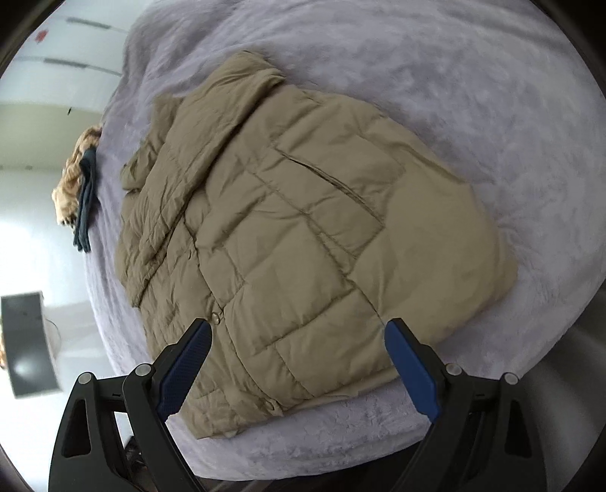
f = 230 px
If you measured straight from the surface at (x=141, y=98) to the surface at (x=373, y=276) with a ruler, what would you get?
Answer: 31.3 inches
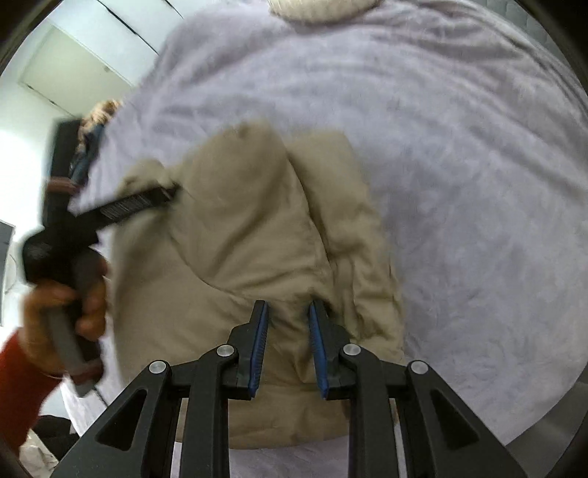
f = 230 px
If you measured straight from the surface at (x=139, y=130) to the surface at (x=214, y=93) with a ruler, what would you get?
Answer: 12.8 inches
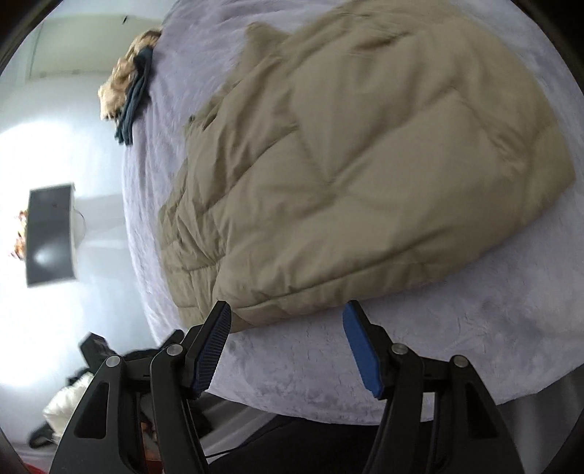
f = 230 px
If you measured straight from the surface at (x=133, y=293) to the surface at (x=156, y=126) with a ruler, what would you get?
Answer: 50.7 inches
